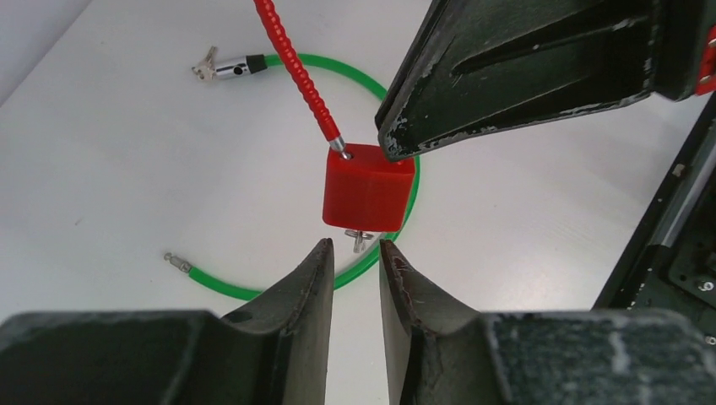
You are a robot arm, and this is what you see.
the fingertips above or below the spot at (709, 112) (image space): below
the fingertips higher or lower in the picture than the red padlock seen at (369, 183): lower
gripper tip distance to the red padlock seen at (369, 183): 30 mm
